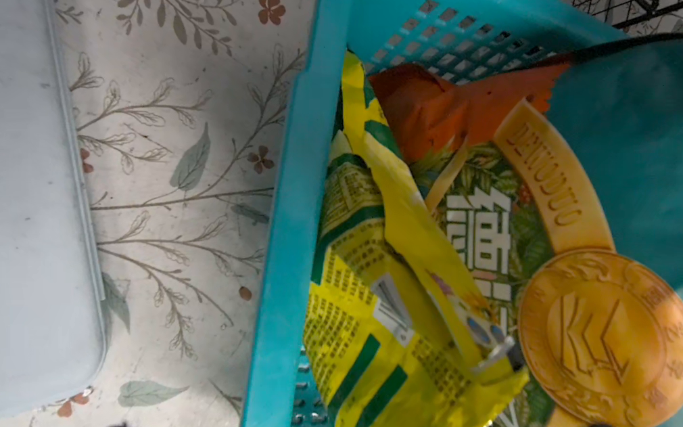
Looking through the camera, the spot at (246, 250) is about 252 mm away.
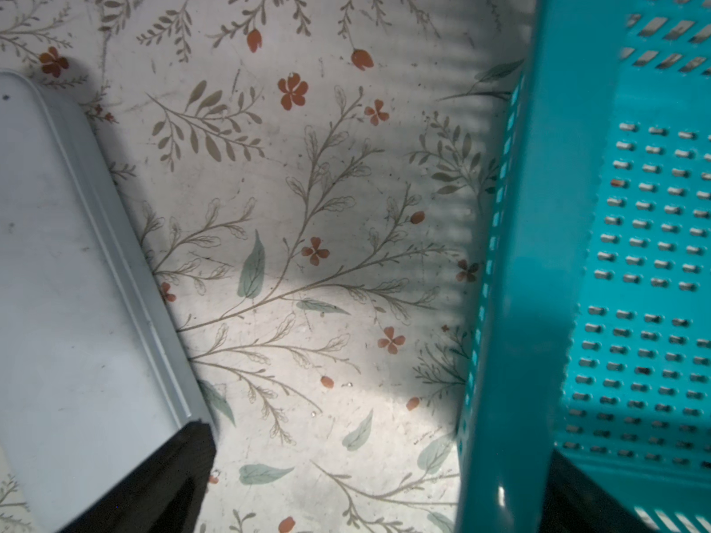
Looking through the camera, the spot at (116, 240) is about 142 mm away.
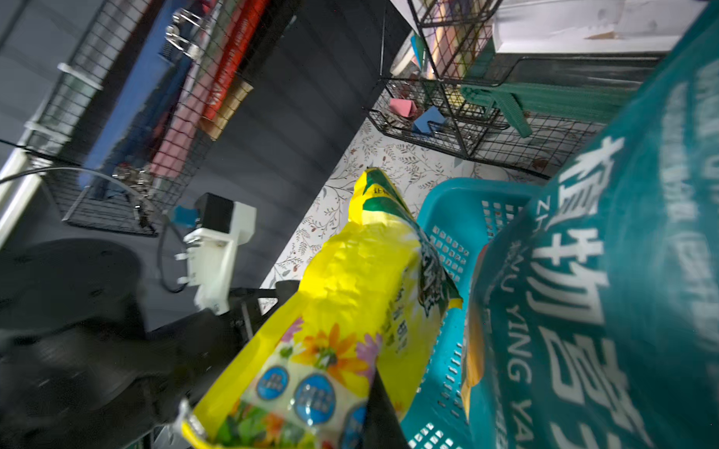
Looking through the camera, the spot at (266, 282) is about 539 mm away.
